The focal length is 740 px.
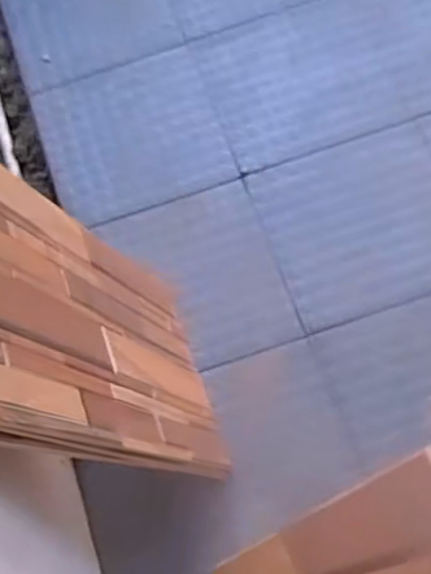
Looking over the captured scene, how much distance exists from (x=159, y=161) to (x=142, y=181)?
4.5cm

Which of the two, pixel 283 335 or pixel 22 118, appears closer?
pixel 283 335

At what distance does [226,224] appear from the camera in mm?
1231

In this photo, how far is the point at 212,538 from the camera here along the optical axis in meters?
1.008

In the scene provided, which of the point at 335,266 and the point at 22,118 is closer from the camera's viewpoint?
the point at 335,266

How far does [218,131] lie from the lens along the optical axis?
1.306 meters

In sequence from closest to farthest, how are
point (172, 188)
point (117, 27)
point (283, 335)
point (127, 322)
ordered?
point (127, 322) < point (283, 335) < point (172, 188) < point (117, 27)

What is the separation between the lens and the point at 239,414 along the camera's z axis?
1.091 m

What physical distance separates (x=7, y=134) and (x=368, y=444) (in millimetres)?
851

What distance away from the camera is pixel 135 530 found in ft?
3.300

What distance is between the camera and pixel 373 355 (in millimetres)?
1135

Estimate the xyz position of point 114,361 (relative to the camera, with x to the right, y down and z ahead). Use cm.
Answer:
(-11.2, 8.3, 81.3)

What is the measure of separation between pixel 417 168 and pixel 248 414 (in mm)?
504

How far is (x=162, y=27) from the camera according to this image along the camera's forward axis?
143.2 cm

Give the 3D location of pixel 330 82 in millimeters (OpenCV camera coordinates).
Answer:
(198, -351, 1345)

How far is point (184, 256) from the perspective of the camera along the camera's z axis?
1199 millimetres

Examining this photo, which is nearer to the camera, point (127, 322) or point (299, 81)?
point (127, 322)

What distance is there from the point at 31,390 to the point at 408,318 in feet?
2.331

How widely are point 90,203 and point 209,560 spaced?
625 mm

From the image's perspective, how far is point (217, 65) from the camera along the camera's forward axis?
54.10 inches

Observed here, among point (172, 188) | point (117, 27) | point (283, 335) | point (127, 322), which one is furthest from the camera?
point (117, 27)

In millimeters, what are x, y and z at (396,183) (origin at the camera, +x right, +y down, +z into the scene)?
(296, -166, 1255)

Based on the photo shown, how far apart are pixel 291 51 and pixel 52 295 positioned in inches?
32.33
